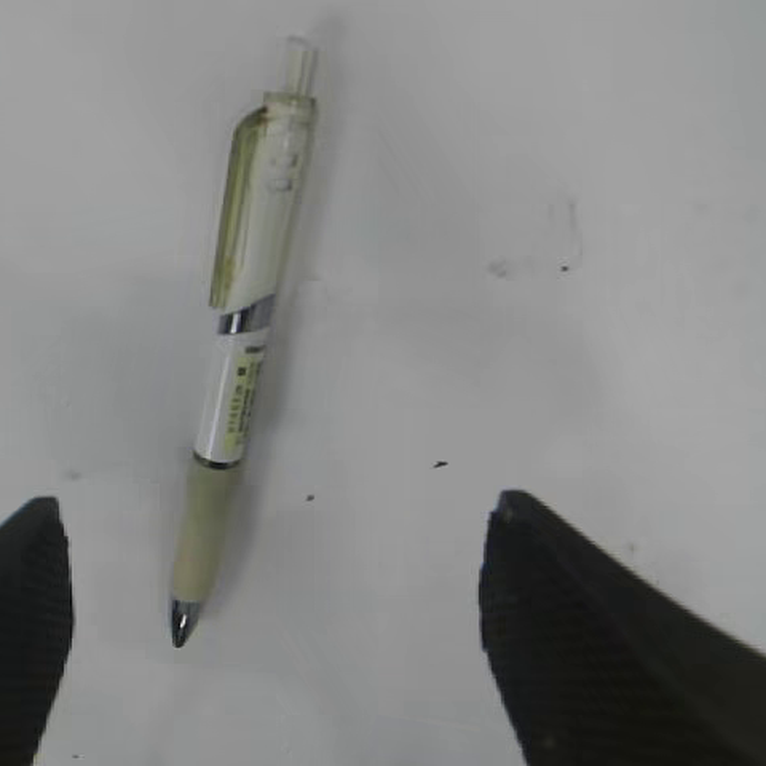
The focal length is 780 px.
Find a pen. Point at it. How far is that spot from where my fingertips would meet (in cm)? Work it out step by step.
Where the fingertips would meet: at (271, 515), depth ≈ 12.1 cm
Pen: at (273, 134), depth ≈ 16.2 cm
Ahead = object depth − fingertip depth = 16.2 − 12.1 = 4.1 cm
Right of the fingertips ≈ 0.0 cm
Down from the fingertips ≈ -7.0 cm
Straight-line distance = √(ahead² + right² + down²) = √(4.1² + 0.0² + (-7.0)²) = 8.1 cm
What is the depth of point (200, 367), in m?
0.19
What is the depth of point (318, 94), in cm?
16.9
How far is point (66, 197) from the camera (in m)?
0.18
